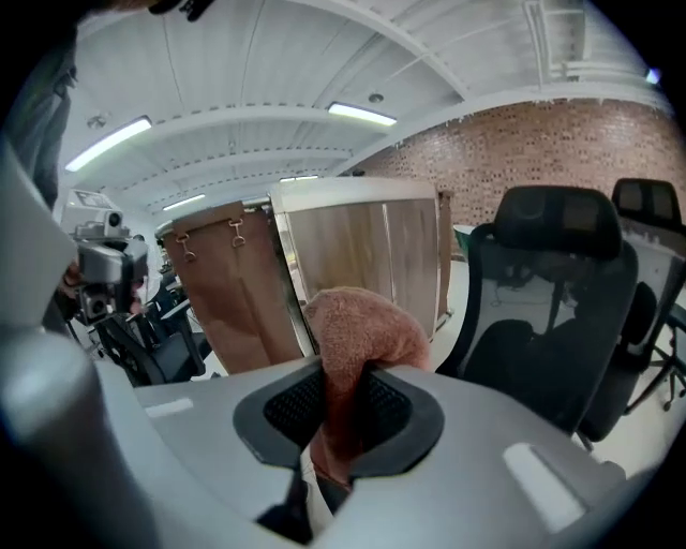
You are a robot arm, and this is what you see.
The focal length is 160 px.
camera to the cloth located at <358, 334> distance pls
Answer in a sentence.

The cloth located at <358, 334> sits about 9.0cm away.

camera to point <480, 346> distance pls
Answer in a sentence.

Point <480, 346> sits about 35.5cm away.

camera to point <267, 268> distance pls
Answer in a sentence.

Point <267, 268> sits about 40.9cm away.

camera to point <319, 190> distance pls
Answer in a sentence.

Point <319, 190> sits about 39.9cm away.

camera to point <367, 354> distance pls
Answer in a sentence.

Point <367, 354> sits about 8.8cm away.

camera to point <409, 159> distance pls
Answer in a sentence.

Point <409, 159> sits about 264.1cm away.

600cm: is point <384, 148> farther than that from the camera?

No

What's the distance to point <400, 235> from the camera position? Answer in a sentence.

I'd estimate 61.0cm.

